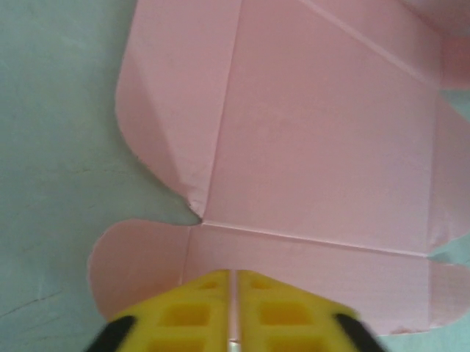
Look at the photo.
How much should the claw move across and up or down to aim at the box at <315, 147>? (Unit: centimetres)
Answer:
right by 3.6, then up by 3.0
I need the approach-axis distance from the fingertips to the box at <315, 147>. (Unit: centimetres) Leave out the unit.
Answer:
4.9
